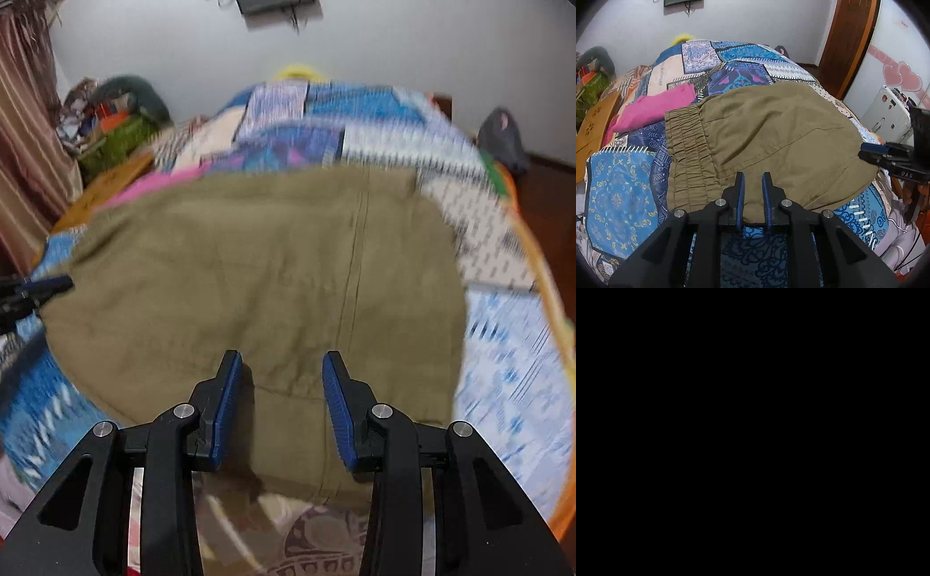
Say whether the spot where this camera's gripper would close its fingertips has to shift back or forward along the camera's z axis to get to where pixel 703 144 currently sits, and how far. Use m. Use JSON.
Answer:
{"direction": "forward", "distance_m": 0.027}

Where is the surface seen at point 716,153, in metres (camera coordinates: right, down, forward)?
(-0.043, 0.012, 0.153)

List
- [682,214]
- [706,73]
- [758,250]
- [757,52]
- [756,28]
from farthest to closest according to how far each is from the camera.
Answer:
[756,28] → [757,52] → [706,73] → [758,250] → [682,214]

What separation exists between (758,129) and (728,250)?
15.2cm

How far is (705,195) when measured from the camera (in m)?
0.117

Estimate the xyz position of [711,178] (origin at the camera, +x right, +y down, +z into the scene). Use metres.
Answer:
(-0.043, 0.037, 0.131)

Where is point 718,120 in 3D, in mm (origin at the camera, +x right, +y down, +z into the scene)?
(-49, -31, 185)

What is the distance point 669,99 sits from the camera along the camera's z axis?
0.304 metres

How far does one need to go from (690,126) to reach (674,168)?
0.063 metres

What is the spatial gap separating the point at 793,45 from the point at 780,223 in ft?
7.253

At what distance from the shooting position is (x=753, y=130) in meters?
0.181

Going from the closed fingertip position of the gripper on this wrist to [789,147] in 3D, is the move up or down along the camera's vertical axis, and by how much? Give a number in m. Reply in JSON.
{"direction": "up", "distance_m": 0.029}

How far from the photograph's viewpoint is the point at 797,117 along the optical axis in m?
0.214

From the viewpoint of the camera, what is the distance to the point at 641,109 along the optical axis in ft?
0.853

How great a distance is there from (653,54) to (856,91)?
217.1cm

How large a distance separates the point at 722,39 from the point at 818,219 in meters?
1.713

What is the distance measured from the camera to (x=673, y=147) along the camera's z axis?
151mm

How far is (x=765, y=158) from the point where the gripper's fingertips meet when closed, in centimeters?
3.7

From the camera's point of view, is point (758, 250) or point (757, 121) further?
point (757, 121)

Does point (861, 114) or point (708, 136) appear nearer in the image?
point (708, 136)

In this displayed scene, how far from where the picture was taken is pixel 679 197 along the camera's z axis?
0.111 metres

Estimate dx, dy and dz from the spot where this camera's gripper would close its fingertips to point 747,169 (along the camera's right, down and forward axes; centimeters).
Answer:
(-0.7, -0.6, 1.5)

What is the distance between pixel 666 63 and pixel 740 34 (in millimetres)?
1215

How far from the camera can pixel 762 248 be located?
0.087 metres

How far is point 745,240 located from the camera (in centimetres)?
9.3

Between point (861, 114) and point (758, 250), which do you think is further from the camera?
point (861, 114)

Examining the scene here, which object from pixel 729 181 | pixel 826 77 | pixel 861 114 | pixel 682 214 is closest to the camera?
pixel 682 214
